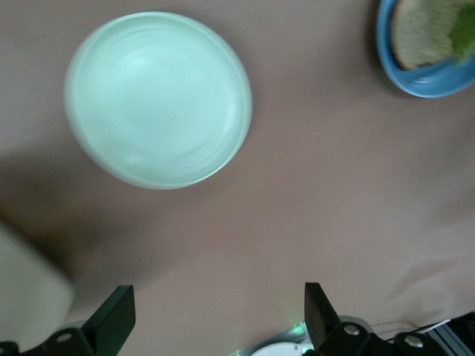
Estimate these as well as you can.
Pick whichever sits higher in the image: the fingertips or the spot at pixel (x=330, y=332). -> the fingertips
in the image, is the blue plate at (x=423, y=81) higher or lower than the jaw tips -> higher
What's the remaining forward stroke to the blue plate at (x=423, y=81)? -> approximately 24.3 cm
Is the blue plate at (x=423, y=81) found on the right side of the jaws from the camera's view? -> yes
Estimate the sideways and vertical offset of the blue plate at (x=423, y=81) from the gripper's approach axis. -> 26.1 cm right and 17.8 cm up
